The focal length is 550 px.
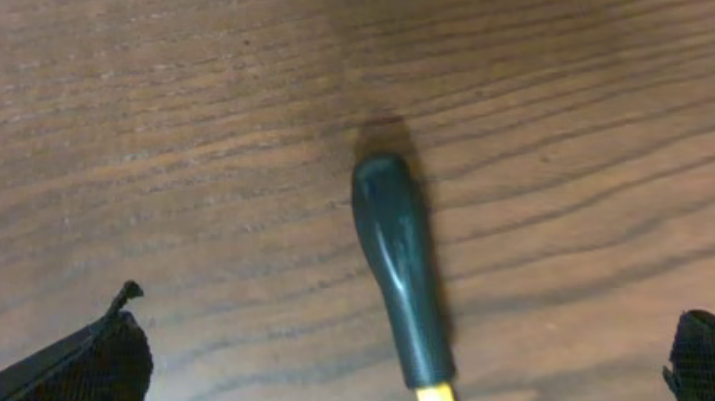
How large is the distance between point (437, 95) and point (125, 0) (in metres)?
0.111

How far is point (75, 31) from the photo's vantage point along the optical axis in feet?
0.616

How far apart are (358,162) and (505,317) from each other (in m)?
0.075

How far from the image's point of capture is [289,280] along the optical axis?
7.47 inches

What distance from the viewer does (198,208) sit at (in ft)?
0.621

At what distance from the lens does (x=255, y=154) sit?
0.189 m

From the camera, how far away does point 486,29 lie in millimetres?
188

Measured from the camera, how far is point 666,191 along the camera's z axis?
189mm

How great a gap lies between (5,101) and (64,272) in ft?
0.196

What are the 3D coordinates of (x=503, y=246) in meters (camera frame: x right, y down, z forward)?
(0.051, 0.016, 0.189)

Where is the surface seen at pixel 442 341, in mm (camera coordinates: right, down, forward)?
(28, 45, 177)

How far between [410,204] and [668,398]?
0.388 feet

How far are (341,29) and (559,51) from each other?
0.078 m

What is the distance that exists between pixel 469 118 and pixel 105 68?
125 millimetres

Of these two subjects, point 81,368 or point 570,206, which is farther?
point 570,206

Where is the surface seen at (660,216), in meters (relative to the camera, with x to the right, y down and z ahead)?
(0.109, 0.006, 0.189)

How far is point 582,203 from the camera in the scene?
189mm

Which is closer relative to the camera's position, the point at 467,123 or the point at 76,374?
the point at 76,374

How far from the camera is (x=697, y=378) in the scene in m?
0.085

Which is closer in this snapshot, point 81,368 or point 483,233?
point 81,368

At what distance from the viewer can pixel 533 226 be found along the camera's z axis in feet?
0.621
